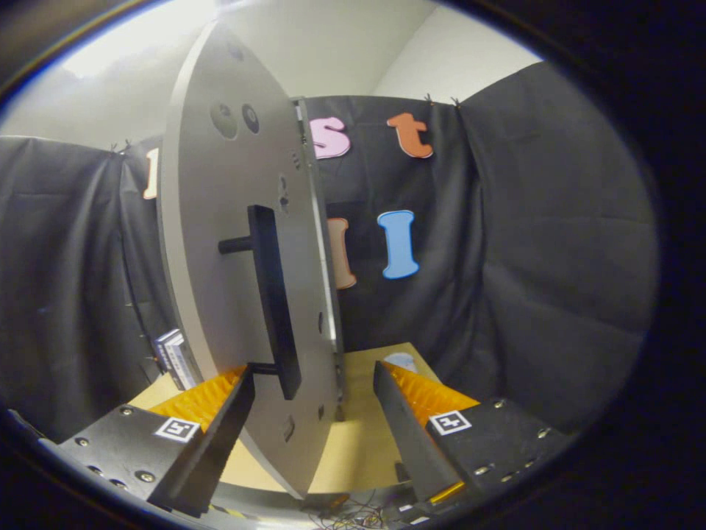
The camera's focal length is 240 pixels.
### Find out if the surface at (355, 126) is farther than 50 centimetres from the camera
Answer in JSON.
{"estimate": true}

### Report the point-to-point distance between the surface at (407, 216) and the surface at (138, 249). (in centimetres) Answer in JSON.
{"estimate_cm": 122.9}

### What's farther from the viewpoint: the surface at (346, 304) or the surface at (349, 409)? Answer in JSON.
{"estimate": "surface at (346, 304)"}

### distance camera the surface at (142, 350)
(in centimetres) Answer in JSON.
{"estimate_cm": 78.5}

